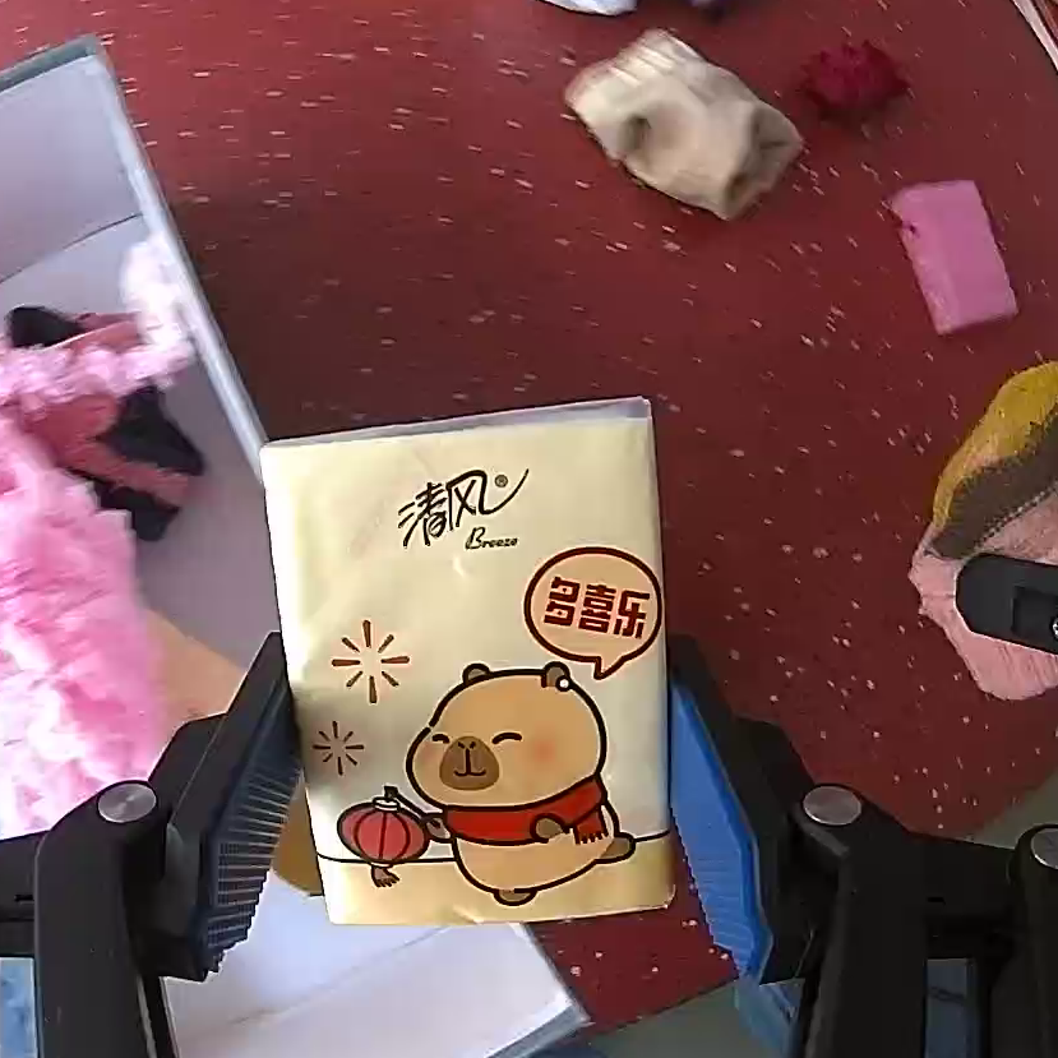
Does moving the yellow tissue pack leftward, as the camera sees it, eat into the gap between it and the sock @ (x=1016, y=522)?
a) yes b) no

b) no

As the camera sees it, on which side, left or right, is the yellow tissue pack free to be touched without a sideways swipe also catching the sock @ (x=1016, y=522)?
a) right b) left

b) left

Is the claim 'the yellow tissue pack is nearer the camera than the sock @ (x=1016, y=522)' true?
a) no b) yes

b) yes

